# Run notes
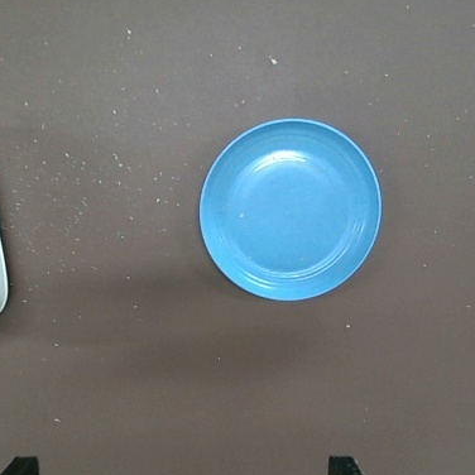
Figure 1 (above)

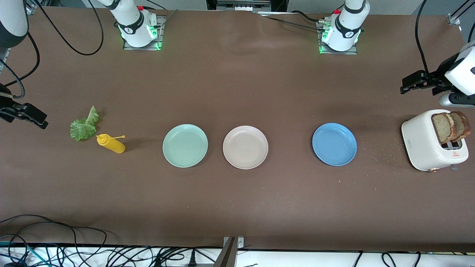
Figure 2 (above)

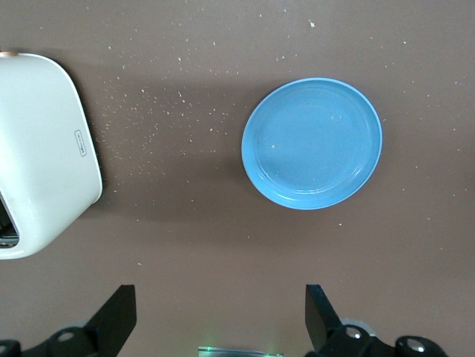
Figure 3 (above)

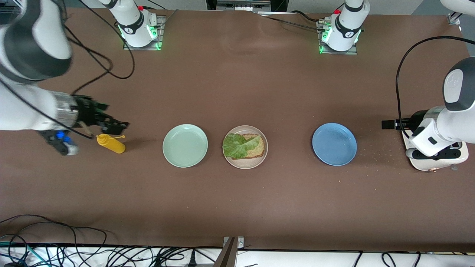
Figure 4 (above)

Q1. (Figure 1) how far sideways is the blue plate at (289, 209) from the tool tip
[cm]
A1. 9.2 cm to the right.

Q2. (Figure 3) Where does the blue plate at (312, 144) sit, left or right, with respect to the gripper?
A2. Right.

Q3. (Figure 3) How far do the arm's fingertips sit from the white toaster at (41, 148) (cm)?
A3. 29.2 cm.

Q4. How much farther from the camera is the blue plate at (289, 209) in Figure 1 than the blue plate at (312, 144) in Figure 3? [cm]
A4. 12.4 cm.

